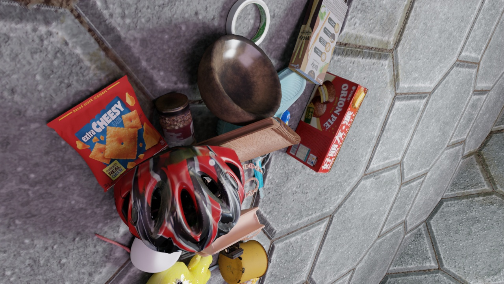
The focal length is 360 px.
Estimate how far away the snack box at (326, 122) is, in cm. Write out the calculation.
Edges: (346, 79), (305, 165)
Actual span parallel to the image plane ≈ 24.1 cm
Span in the image = √((346 − 305)² + (165 − 79)²) = 95 px
Distance from the camera = focal length × actual span ÷ span in the image = 360 × 24.1 ÷ 95 = 91.3 cm
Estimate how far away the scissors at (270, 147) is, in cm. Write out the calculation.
Edges: (292, 129), (253, 176)
Actual span parallel to the image plane ≈ 15.2 cm
Span in the image = √((292 − 253)² + (176 − 129)²) = 61 px
Distance from the camera = focal length × actual span ÷ span in the image = 360 × 15.2 ÷ 61 = 89.7 cm
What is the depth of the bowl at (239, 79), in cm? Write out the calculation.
Edges: (238, 35), (238, 125)
Actual span parallel to the image plane ≈ 15.9 cm
Span in the image = 125 − 35 = 90 px
Distance from the camera = focal length × actual span ÷ span in the image = 360 × 15.9 ÷ 90 = 63.6 cm
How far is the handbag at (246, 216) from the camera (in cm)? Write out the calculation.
Edges: (254, 164), (204, 256)
Actual span parallel to the image plane ≈ 24.3 cm
Span in the image = √((254 − 204)² + (256 − 164)²) = 105 px
Distance from the camera = focal length × actual span ÷ span in the image = 360 × 24.3 ÷ 105 = 83.3 cm
